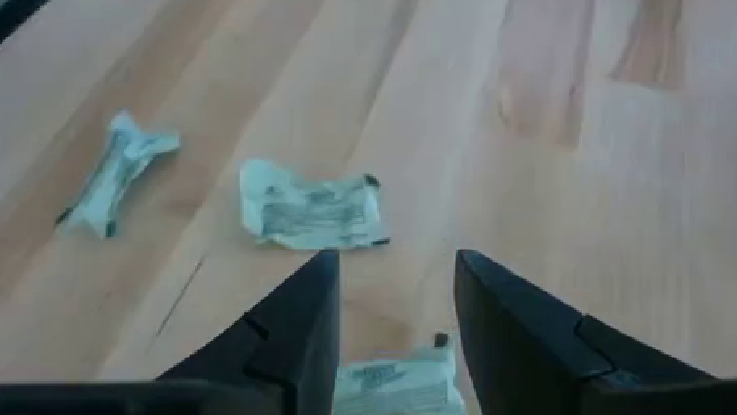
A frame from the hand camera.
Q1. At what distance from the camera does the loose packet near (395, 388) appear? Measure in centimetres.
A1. approximately 14.9cm

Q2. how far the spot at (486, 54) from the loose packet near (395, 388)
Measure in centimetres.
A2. approximately 16.4cm

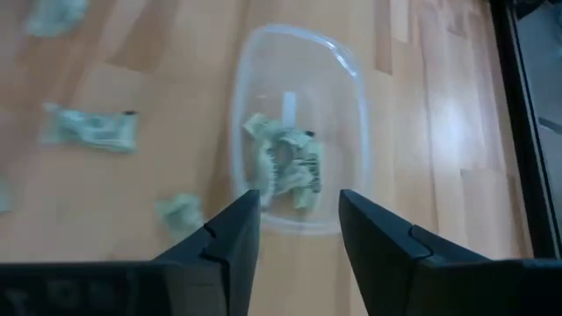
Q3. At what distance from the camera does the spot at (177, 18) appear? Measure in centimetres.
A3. approximately 23.1cm

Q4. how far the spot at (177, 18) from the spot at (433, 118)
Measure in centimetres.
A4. approximately 27.0cm

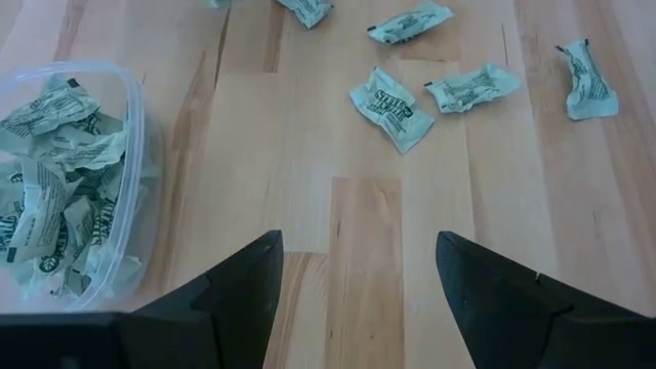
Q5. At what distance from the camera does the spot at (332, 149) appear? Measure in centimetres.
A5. approximately 21.8cm

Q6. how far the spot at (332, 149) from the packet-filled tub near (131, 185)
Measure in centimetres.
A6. approximately 11.7cm

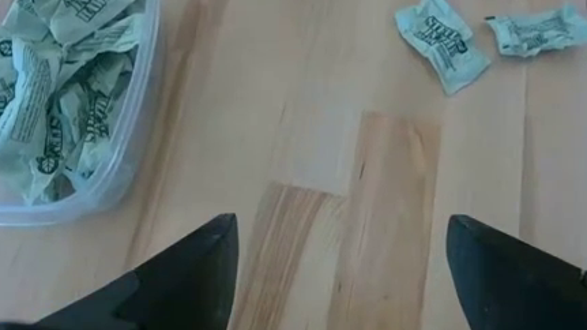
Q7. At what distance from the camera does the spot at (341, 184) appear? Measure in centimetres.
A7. approximately 22.3cm

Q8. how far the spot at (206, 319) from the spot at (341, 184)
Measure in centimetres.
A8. approximately 14.8cm

